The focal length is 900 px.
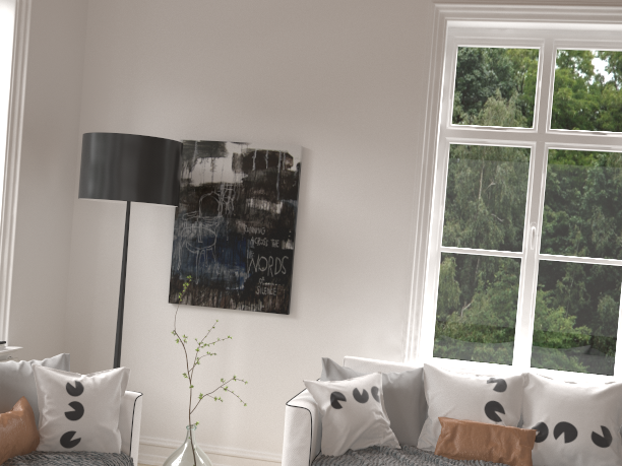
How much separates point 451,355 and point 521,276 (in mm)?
565

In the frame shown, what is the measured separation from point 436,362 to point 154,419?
5.22 feet

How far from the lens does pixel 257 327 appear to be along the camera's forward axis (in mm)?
4886

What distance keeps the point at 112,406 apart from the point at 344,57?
2.30m

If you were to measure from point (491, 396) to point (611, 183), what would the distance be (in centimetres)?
148

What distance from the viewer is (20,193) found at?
4.51 meters

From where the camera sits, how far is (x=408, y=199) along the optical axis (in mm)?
4747

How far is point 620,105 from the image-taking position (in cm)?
476

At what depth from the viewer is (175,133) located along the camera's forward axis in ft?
16.4

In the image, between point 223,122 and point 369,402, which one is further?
point 223,122

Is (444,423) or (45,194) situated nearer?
(444,423)

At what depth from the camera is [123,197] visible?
14.0ft

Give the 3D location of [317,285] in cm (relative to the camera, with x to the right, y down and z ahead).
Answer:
(3, 28, 483)

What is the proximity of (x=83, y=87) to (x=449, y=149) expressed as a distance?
208cm

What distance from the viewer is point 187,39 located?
5.00m

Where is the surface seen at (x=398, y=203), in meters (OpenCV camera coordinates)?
(0.46, -0.15, 4.76)

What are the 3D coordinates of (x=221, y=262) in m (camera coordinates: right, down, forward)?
(-0.49, 0.16, 4.89)

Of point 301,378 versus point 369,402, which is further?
point 301,378

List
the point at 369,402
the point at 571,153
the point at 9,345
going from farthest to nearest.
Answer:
the point at 571,153, the point at 9,345, the point at 369,402

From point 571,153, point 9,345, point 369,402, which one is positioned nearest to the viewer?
point 369,402

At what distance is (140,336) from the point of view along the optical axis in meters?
5.01

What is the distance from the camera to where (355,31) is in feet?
15.8

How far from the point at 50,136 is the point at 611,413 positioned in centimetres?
310
